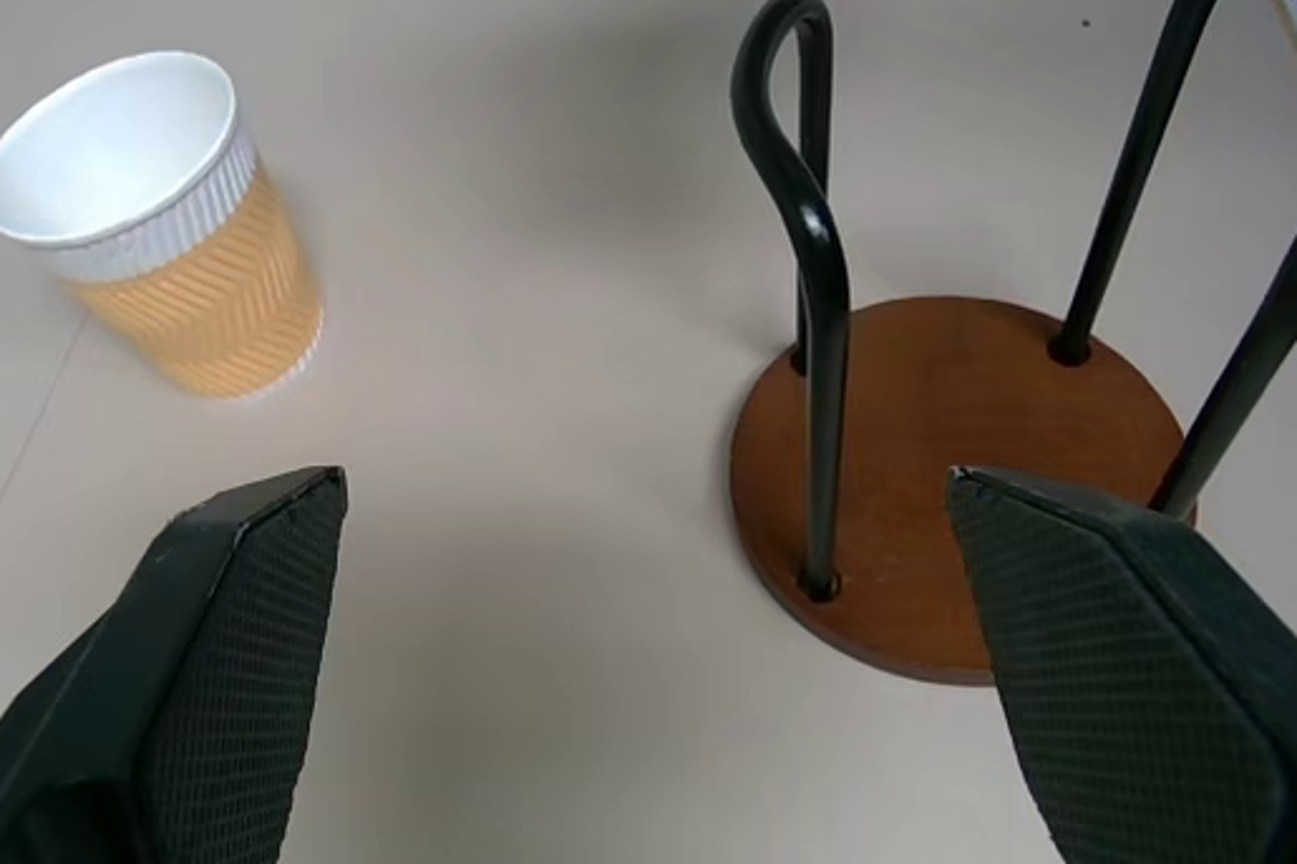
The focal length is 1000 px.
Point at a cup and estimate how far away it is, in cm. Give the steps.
Location: (132, 180)
Edge pixels: (77, 79), (211, 394)
Size in the image = sqrt((211 - 77)^2 + (394 - 79)^2) = 342 px
Physical size ≈ 10.1 cm
Distance from the camera = focal length * physical size / size in the image = 1000 * 10.1 / 342 = 29.5 cm
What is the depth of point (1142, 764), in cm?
7.1
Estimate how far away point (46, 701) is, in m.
0.064
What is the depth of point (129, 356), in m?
0.344
